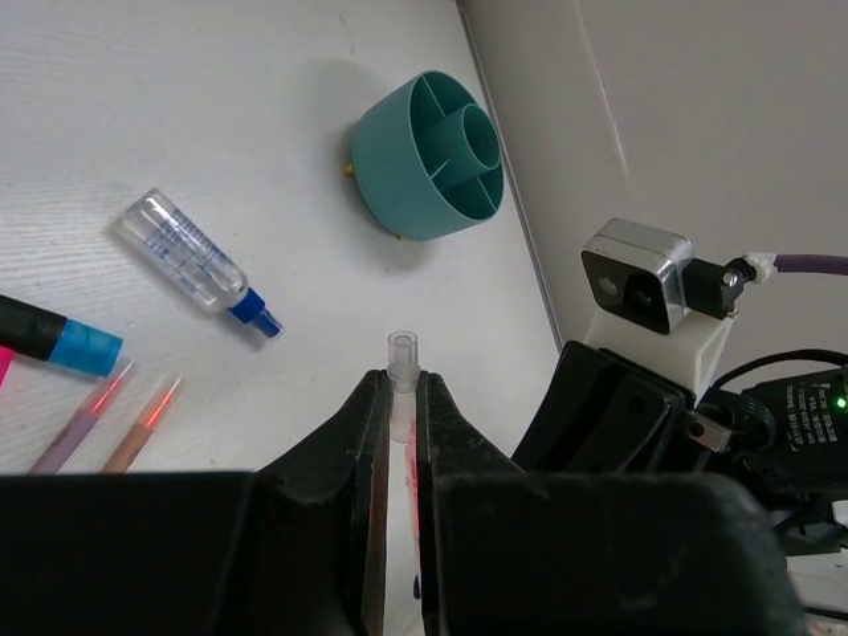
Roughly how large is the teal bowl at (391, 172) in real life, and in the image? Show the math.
Physical size: about 13.8 cm
Opposite edges: (387, 97), (468, 227)
Size in the image = sqrt((468 - 387)^2 + (227 - 97)^2) = 153 px
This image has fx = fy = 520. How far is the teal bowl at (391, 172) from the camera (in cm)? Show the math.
Depth = focal length * physical size / size in the image = 520 * 13.8 / 153 = 46.9 cm
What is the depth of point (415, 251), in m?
0.564
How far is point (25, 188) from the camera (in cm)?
30.0
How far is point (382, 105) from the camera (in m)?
0.475
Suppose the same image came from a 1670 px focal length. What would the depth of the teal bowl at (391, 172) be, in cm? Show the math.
Depth = focal length * physical size / size in the image = 1670 * 13.8 / 153 = 150.6 cm
